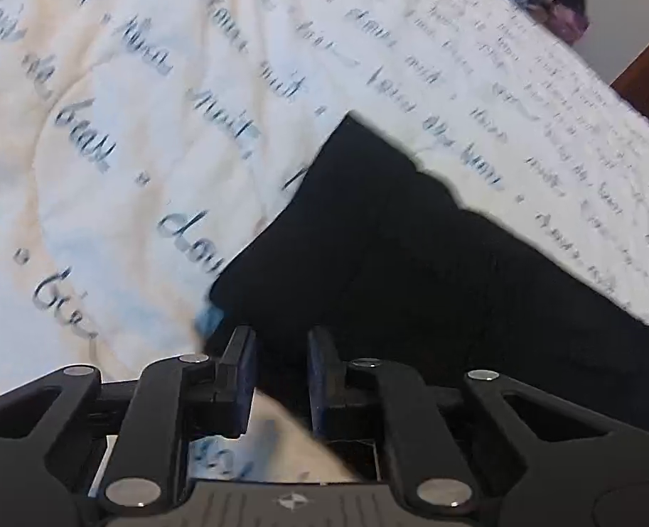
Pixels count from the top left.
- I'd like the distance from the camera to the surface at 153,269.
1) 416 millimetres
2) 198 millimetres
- 2
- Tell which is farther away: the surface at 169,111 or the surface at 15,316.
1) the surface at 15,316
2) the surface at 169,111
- 2
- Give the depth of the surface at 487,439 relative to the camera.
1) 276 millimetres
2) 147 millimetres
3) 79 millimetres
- 3
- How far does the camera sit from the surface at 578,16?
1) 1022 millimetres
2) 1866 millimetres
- 2
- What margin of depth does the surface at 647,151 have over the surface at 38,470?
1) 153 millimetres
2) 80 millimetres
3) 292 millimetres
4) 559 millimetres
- 4
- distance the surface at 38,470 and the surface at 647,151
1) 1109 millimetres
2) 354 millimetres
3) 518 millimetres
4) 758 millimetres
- 4
